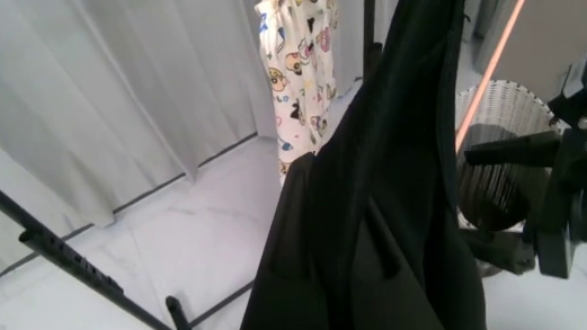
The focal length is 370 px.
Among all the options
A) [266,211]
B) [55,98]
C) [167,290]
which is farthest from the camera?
[266,211]

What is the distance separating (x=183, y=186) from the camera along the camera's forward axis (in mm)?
1591

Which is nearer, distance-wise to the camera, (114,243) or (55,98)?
(55,98)

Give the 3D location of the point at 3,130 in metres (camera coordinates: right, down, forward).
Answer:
(-0.880, -0.106, 1.099)

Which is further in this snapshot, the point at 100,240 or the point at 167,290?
the point at 100,240

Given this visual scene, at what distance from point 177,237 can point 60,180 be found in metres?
0.46

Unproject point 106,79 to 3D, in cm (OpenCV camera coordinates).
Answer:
(-61.4, -28.2, 120.5)

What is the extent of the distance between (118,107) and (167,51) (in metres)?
0.27

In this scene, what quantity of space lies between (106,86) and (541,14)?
1.65 metres

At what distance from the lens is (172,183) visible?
1602 mm

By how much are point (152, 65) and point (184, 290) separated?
2.601 ft

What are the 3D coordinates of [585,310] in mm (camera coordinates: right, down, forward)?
(855, 426, 1060)

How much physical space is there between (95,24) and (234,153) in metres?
0.77

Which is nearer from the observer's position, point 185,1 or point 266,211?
point 185,1

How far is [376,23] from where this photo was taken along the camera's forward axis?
5.185 ft

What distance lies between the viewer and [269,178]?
155.6cm

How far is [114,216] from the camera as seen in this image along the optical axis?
4.948 feet

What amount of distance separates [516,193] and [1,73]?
1587mm

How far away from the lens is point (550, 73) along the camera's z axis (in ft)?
4.96

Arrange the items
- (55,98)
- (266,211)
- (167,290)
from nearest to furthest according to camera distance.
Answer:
(55,98), (167,290), (266,211)

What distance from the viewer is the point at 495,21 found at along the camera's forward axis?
1662mm

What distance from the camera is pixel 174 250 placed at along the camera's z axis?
4.549 ft

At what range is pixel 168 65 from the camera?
1310 mm
